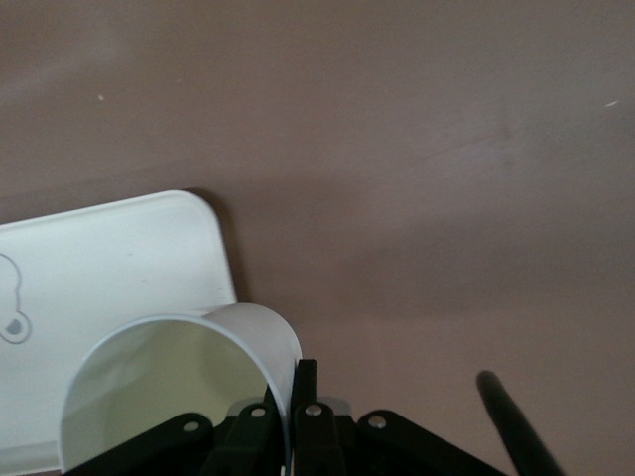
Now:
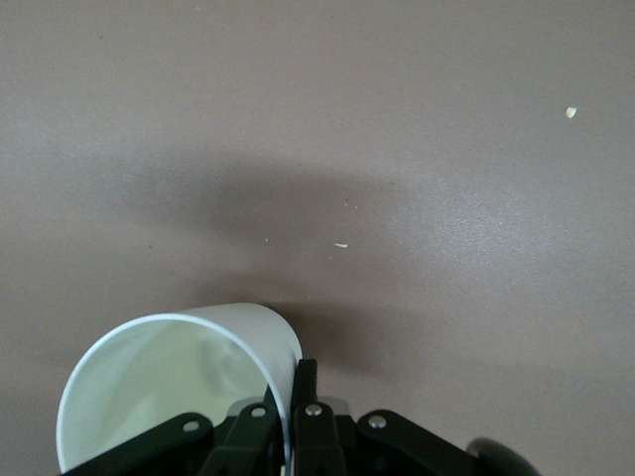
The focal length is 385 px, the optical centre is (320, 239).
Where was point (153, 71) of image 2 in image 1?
[440, 35]
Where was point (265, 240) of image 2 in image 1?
[558, 121]
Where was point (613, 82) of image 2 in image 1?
out of view
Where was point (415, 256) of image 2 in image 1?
out of view
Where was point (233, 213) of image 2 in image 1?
[530, 111]
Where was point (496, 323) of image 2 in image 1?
out of view
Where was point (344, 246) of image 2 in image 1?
[616, 102]
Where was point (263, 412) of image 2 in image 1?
on the gripper
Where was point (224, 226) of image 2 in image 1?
[526, 123]
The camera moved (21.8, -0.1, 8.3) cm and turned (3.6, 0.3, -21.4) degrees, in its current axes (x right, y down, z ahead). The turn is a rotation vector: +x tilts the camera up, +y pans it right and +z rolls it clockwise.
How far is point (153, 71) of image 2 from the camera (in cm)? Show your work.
Same point in image 1: (440, 35)
Lens distortion: small
Corrected for the turn = (440, 35) rotated by (-3.6, -0.3, 21.4) degrees = (495, 120)
Parallax in x = 495 - 153 = 342 px
Pixels from centre = 495 - 320 = 175 px
Depth = (focal length · move right - pixels from centre · move ahead) / parallax = (385 · 21.8 - 175 · 8.3) / 342 = (8393 - 1452.5) / 342 = 6940.5 / 342 = 20.3 cm
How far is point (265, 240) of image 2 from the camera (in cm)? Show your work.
Same point in image 1: (558, 121)
Lens distortion: small
Corrected for the turn = (558, 121) rotated by (-3.6, -0.3, 21.4) degrees = (575, 239)
Parallax in x = 575 - 265 = 310 px
Pixels from centre = 575 - 320 = 255 px
Depth = (focal length · move right - pixels from centre · move ahead) / parallax = (385 · 21.8 - 255 · 8.3) / 310 = (8393 - 2116.5) / 310 = 6276.5 / 310 = 20.2 cm
